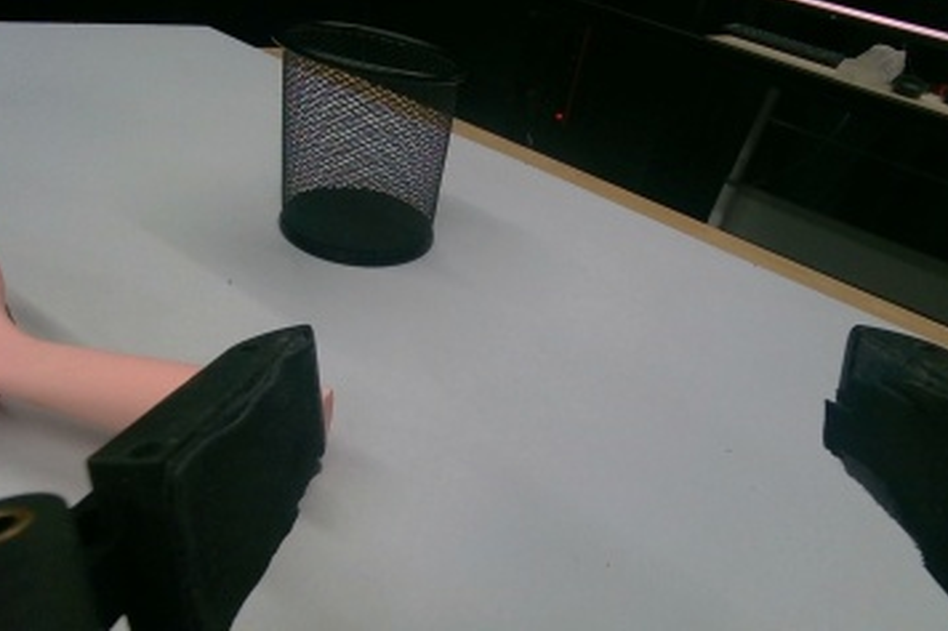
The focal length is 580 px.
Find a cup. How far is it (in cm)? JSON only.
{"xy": [371, 81], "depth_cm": 24.7}
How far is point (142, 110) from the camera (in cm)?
39.1
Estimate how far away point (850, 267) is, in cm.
160.1
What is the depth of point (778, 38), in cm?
137.1
